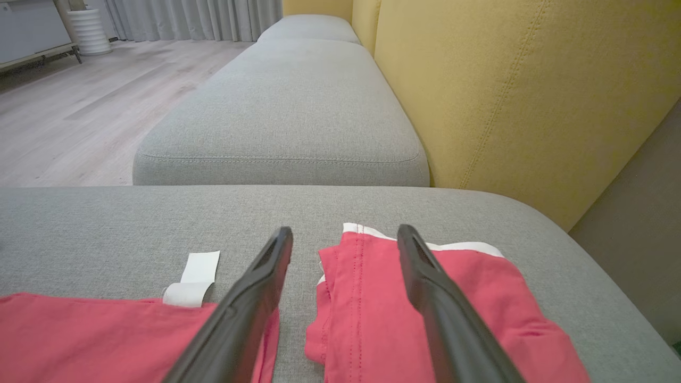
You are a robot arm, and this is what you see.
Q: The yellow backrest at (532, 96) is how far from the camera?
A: 34.8 centimetres.
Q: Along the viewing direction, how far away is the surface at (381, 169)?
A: 46.5 centimetres.
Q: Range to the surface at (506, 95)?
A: 36.2 centimetres.
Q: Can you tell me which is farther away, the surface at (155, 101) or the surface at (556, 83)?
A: The surface at (155, 101).
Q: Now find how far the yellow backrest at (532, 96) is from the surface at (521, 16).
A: 10.0 centimetres.
